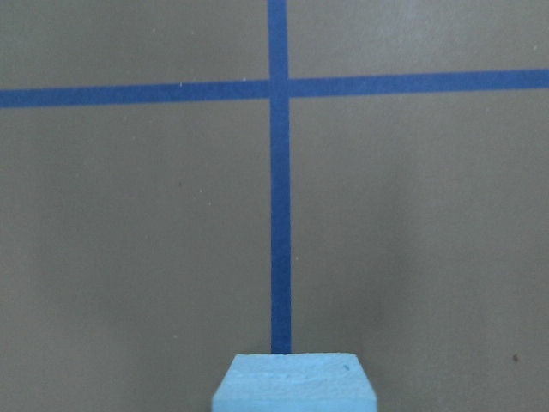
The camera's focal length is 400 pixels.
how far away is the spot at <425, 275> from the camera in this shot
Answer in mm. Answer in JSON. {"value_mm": 214}
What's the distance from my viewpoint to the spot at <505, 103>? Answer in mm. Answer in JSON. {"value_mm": 217}
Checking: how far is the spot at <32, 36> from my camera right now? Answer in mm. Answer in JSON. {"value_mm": 237}
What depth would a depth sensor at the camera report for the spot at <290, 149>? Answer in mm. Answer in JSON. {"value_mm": 224}
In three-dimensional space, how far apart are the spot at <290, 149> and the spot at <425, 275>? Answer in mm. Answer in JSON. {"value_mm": 101}
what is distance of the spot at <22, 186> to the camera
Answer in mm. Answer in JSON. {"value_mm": 233}
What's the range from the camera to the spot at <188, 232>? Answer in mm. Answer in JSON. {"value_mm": 224}
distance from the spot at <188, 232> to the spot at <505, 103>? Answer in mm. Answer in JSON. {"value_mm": 190}
